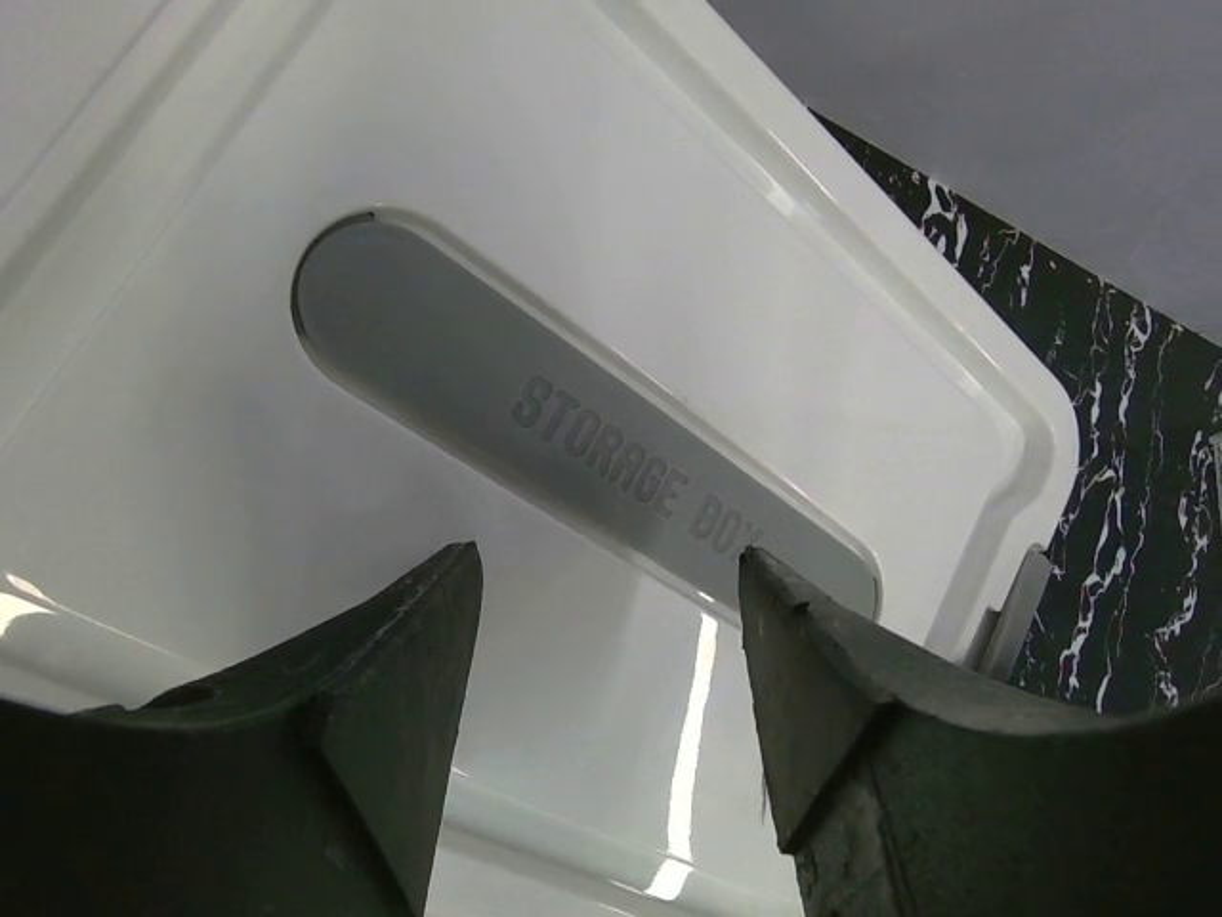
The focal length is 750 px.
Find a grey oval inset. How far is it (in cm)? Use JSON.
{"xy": [396, 319], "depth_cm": 14.2}
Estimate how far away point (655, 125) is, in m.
0.17
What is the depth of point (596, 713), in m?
0.17
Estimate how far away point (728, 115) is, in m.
0.17
